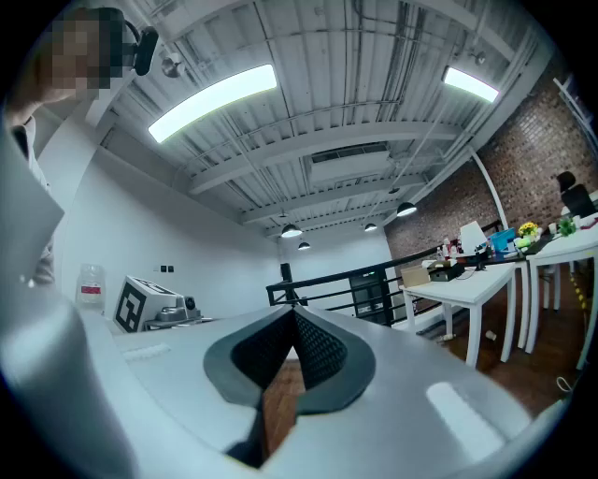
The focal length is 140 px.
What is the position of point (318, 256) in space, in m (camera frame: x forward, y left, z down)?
(5.695, -0.897, 0.869)

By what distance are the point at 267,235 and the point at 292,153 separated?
148.17 inches

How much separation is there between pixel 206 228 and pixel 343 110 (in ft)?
10.11

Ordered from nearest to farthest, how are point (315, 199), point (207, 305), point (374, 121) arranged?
point (374, 121) < point (207, 305) < point (315, 199)

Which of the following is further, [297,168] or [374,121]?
[297,168]

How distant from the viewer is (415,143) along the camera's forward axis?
2.05 meters

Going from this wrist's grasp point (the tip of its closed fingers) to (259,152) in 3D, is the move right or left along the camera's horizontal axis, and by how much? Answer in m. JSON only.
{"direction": "left", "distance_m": 0.555}

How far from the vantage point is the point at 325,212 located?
5095 millimetres

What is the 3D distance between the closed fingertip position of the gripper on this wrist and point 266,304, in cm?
500.5

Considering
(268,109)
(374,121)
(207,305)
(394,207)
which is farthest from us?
(394,207)

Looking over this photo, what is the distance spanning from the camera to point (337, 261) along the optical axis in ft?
18.11

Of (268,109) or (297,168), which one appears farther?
(297,168)

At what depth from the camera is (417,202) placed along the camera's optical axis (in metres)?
3.91

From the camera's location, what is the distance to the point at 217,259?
105.32 inches

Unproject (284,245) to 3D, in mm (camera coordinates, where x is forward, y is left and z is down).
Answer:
(6027, 506, 429)

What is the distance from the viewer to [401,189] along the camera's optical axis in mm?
4119

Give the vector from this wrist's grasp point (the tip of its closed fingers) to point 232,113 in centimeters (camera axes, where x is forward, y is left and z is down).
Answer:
(123.1, 78.9, -157.0)

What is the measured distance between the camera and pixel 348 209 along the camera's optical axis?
5.05 metres

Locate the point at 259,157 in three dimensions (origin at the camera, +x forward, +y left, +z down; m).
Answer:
(1.906, 0.549, -1.158)

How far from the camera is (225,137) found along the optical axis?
163.0 cm

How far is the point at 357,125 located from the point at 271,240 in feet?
17.06

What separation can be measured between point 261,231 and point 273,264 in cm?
152.9

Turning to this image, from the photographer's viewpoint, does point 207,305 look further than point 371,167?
No

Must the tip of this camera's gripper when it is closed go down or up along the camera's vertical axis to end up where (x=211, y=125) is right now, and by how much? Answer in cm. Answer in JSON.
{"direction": "up", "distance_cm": 149.0}

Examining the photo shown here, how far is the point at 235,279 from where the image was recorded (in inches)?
124.38

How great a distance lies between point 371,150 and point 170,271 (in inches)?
146.46

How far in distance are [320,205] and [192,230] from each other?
355.5 centimetres
